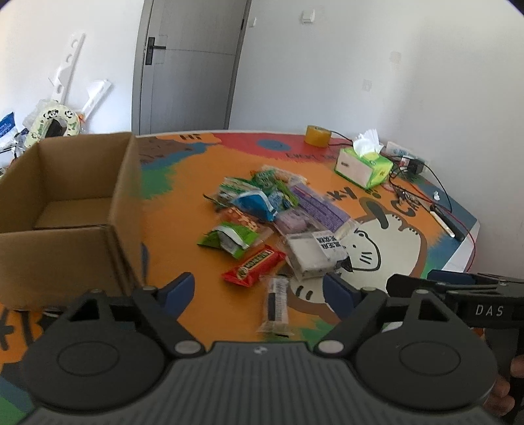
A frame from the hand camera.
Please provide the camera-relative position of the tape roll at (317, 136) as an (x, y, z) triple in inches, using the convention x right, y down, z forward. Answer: (6.8, -9.7, 27.1)
